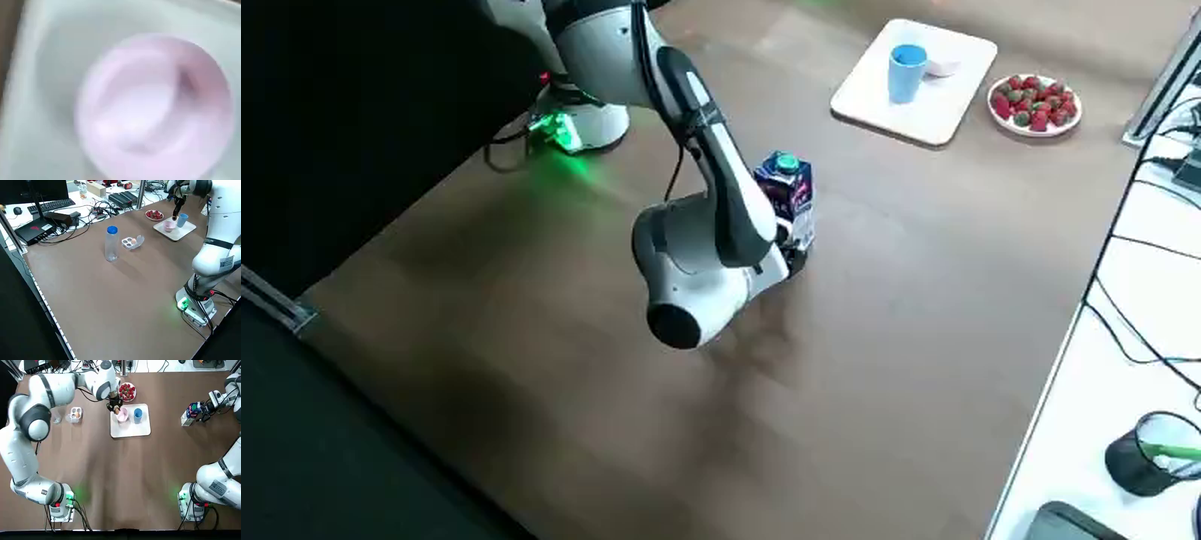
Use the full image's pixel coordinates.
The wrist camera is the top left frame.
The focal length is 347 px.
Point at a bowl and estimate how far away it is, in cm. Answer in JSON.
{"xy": [155, 111], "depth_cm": 28.6}
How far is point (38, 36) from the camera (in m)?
0.27
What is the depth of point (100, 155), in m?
0.26
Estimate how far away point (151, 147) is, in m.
0.29
